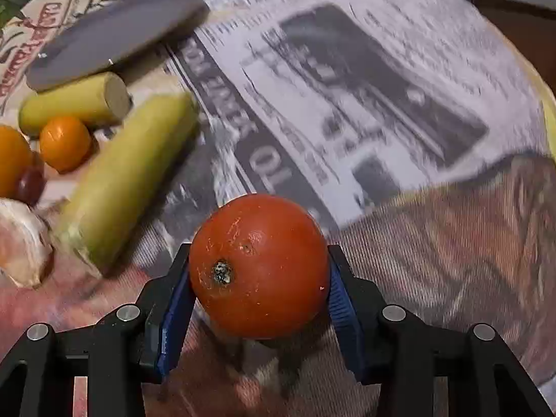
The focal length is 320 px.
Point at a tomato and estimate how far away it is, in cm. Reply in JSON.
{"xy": [260, 256], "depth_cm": 8.7}
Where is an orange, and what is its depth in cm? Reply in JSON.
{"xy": [64, 137], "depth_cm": 17.2}
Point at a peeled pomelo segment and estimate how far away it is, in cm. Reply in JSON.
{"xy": [0, 233], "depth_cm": 13.9}
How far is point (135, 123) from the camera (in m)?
0.16
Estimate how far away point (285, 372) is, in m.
0.11
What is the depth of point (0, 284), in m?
0.13
